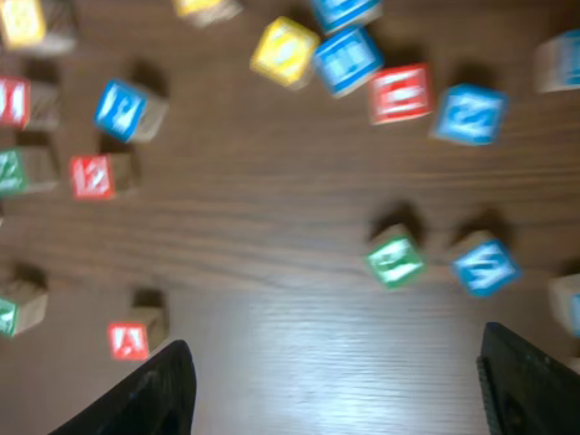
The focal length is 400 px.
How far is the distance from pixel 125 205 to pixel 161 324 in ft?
0.331

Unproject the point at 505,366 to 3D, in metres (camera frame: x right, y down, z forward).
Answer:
(0.041, 0.029, 0.074)

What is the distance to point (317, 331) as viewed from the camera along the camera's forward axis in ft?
1.036

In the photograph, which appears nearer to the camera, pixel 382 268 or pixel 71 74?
pixel 382 268

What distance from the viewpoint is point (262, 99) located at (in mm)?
291

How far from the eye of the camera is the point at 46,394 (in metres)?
0.385

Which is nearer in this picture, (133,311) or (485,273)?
(485,273)

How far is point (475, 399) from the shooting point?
0.298 metres

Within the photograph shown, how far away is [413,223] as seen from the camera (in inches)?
11.16

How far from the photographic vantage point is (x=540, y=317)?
0.905 ft

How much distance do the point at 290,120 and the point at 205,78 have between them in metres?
0.070

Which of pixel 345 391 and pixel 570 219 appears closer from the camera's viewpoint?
pixel 570 219

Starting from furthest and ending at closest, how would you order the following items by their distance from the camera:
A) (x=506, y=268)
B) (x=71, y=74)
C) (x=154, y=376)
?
(x=71, y=74) → (x=506, y=268) → (x=154, y=376)

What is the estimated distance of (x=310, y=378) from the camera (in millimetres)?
325

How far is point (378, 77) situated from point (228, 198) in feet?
0.463

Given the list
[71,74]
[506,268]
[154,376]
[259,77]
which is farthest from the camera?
[71,74]

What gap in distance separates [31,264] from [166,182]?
5.82 inches

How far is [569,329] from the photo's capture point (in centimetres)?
27.3

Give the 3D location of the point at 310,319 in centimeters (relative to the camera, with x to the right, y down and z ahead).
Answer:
(1.7, 8.0, 31.5)

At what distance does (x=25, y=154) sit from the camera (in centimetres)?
31.4

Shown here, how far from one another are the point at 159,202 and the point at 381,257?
6.96 inches

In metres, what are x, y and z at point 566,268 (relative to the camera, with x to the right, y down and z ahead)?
(0.195, 0.036, 0.265)

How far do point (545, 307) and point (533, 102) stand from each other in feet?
0.477
